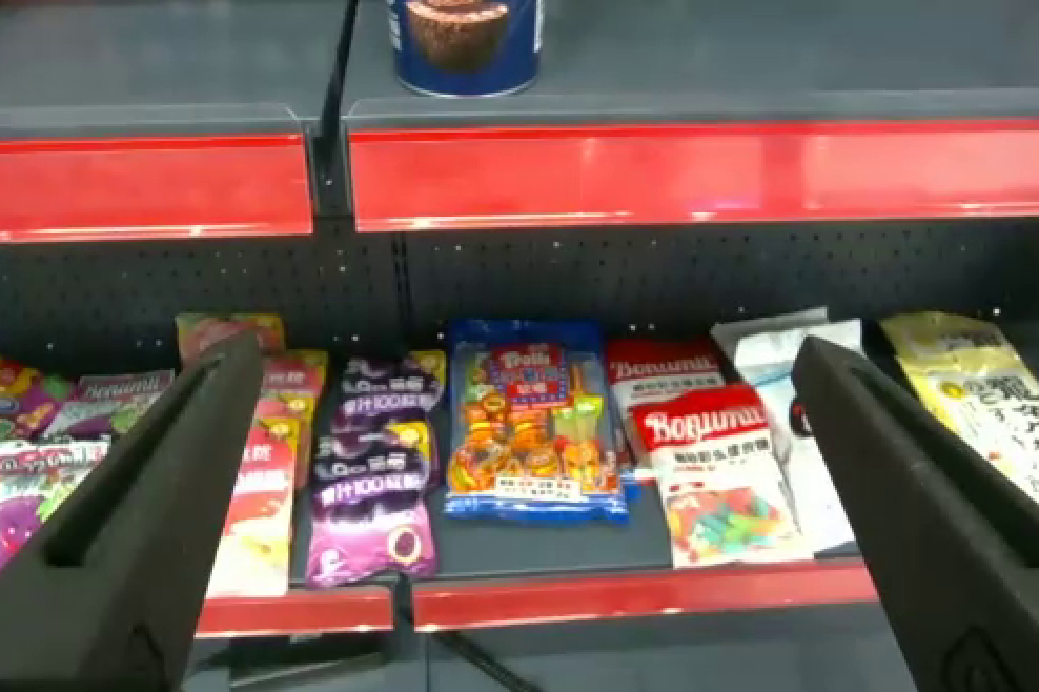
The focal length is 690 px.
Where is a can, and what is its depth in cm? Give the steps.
Position in the image: (465, 38)
Opposite edges: (394, 47), (539, 47)
Size in the image = 539 - 394 = 145 px
Actual size ≈ 6.0 cm
Distance = focal length * actual size / size in the image = 690 * 6.0 / 145 = 28.6 cm
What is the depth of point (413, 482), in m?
0.62
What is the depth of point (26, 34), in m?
0.34
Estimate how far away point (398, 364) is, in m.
0.70
